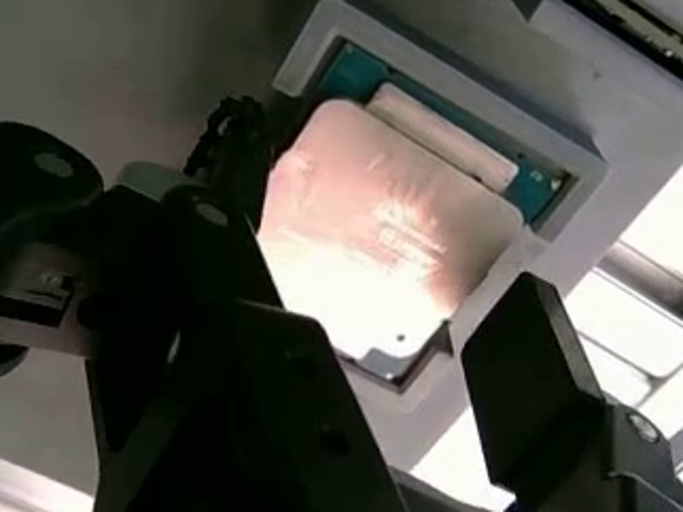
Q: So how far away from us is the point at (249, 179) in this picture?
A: The point at (249, 179) sits about 133 mm away.
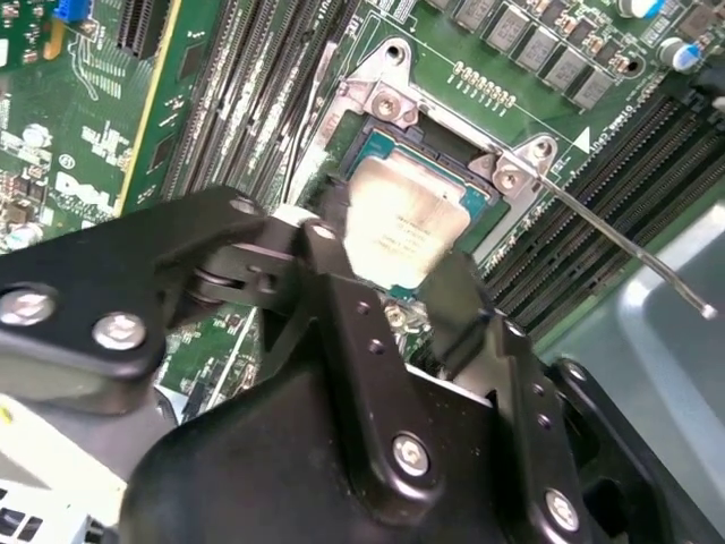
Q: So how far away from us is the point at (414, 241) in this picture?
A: The point at (414, 241) sits about 159 mm away.
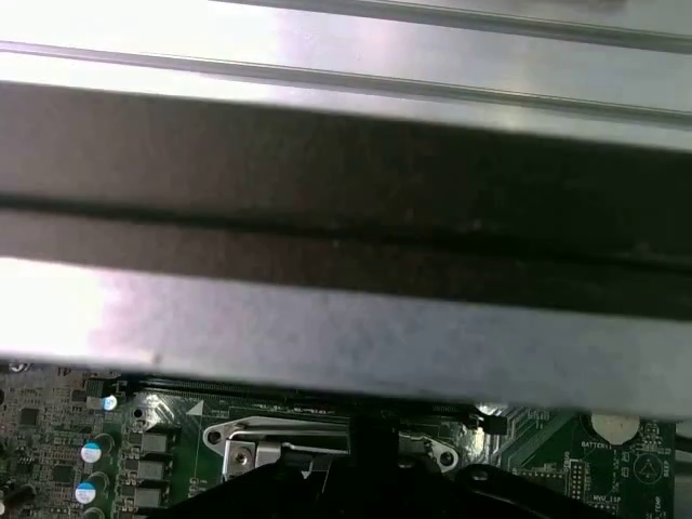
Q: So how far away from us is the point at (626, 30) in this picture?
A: The point at (626, 30) sits about 202 mm away.
